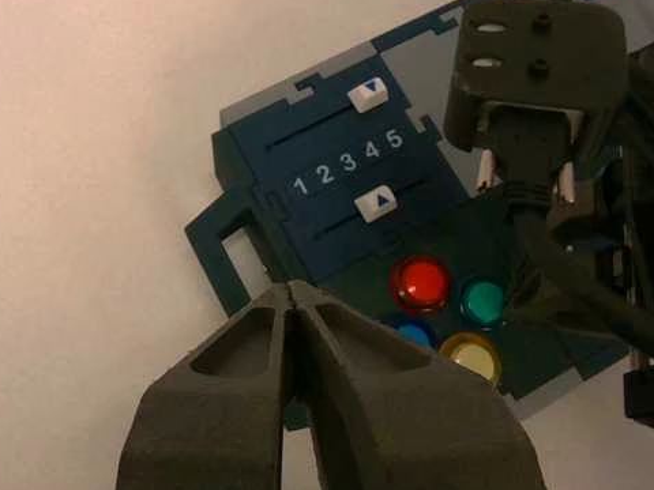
How wide is the red button seen at (418, 281), for grasping purposes in centimetres? Use a full sentence.
Side to side, the width of the red button seen at (418, 281) is about 3.1 cm.
How far apart, point to point, are the red button seen at (418, 281) and the green button seen at (483, 301) in centimetres? Use a full sentence.
The straight-line distance between the red button seen at (418, 281) and the green button seen at (483, 301) is 3.6 cm.
How far away from the viewer does the green button seen at (483, 301) sit in centimetres? Use a full sentence.
The range from the camera to the green button seen at (483, 301) is 31.3 cm.
